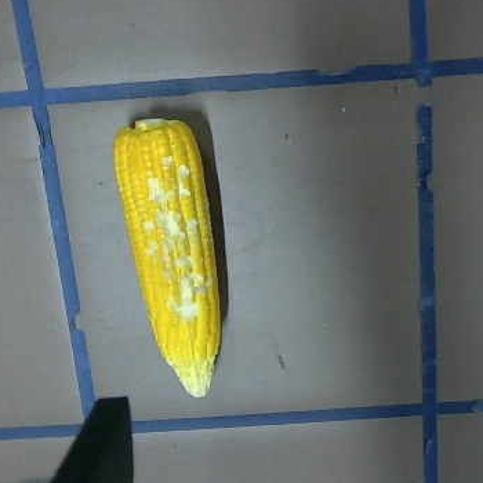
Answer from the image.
From the end effector fingertips to the corn seen at <159, 167> it is 222 millimeters.
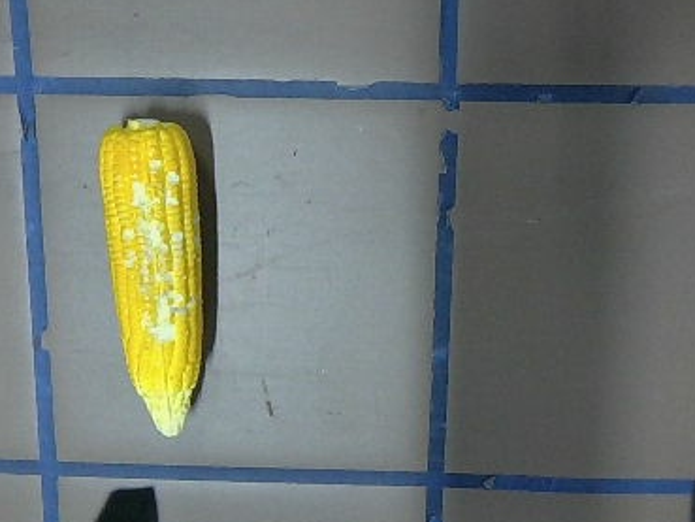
From the end effector fingertips to the corn seen at <145, 161> it is 321 millimeters.
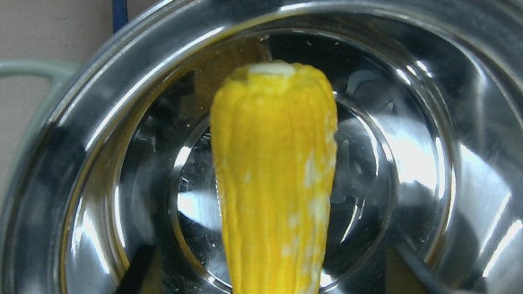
From the end effector fingertips to the corn seen at <274, 111> it is 58 millimeters.
